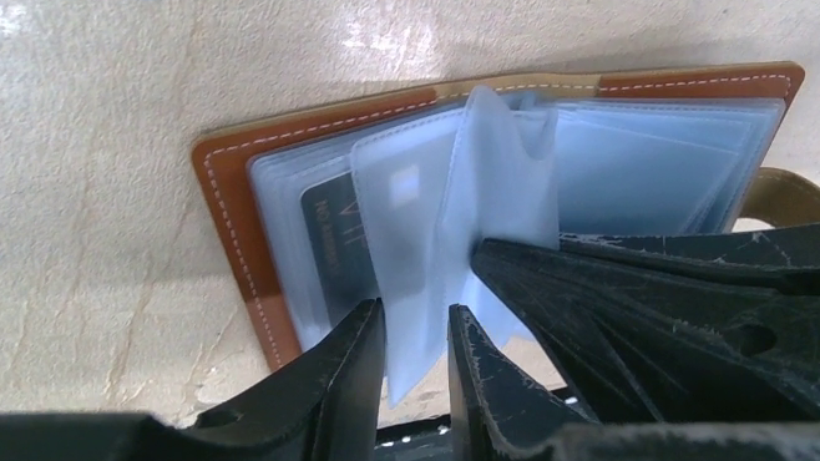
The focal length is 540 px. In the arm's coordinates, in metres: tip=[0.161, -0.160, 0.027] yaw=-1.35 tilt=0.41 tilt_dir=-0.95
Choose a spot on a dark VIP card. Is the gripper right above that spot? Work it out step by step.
Dark VIP card: pixel (328, 201)
Going straight down, the gripper lands at: (399, 279)
Gap right in the image ≈ -0.017 m
Gap up in the image ≈ 0.033 m
Image right, in the arm's axes = (cos(yaw), sin(yaw)) = (cos(-1.35), sin(-1.35)) = (0.219, -0.976)
Image up, in the arm's axes = (-sin(yaw), cos(yaw)) = (0.976, 0.219)
Move = gap right × image right + gap up × image up = -0.017 × (0.219, -0.976) + 0.033 × (0.976, 0.219) = (0.028, 0.024) m
Target = tip + move = (0.161, -0.160) + (0.028, 0.024) = (0.189, -0.136) m
Distance to move = √(0.028² + 0.024²) = 0.037 m
Lined up (within 0.02 m)? 0.037 ≥ 0.02, so no
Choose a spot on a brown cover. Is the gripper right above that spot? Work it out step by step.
Brown cover: pixel (764, 80)
Going straight down, the gripper lands at: (399, 279)
Gap right in the image ≈ 0.120 m
Gap up in the image ≈ 0.045 m
Image right, in the arm's axes = (cos(yaw), sin(yaw)) = (cos(-1.35), sin(-1.35)) = (0.219, -0.976)
Image up, in the arm's axes = (-sin(yaw), cos(yaw)) = (0.976, 0.219)
Move = gap right × image right + gap up × image up = 0.120 × (0.219, -0.976) + 0.045 × (0.976, 0.219) = (0.070, -0.107) m
Target = tip + move = (0.161, -0.160) + (0.070, -0.107) = (0.231, -0.267) m
Distance to move = √(0.070² + (-0.107)²) = 0.128 m
Lined up (within 0.02 m)? 0.128 ≥ 0.02, so no
